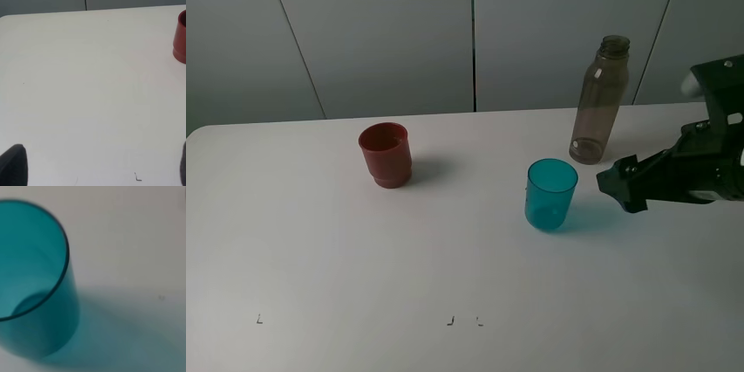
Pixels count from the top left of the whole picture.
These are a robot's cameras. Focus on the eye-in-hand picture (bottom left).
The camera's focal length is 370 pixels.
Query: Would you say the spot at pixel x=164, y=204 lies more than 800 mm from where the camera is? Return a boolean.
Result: False
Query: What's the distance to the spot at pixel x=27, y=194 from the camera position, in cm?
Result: Approximately 33.2 cm.
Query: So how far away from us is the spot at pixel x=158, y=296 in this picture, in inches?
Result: The camera is 11.3 in from the spot at pixel x=158, y=296.
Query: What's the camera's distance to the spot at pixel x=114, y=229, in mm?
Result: About 313 mm.
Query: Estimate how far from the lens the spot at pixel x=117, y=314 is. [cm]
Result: 28.3 cm, roughly.
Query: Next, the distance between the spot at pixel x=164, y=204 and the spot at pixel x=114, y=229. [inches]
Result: That's roughly 2.0 in.
